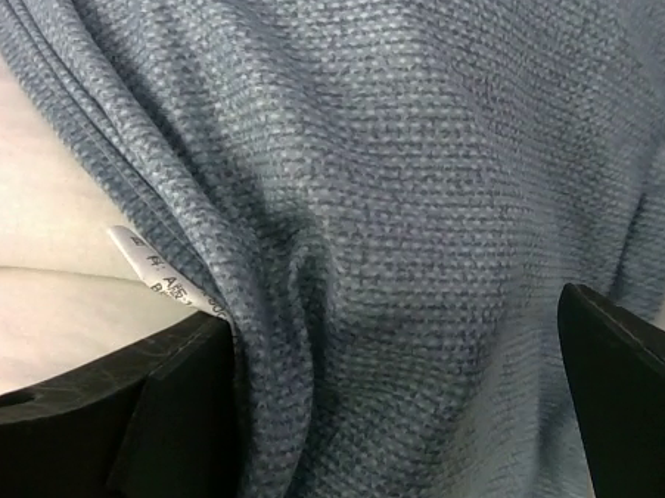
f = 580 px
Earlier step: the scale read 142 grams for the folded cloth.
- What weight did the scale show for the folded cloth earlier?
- The scale showed 142 grams.
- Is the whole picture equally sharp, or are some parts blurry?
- Some parts are blurry, such as the fabric toward the right side, while other areas look sharper.
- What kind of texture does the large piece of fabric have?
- A bumpy, knitted-looking weave
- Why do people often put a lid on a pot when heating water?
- A lid keeps heat in, so the water boils faster.
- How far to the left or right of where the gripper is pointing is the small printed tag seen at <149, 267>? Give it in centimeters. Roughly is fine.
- 6 centimetres to the left, more or less.
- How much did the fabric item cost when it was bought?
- Can't tell from the photo
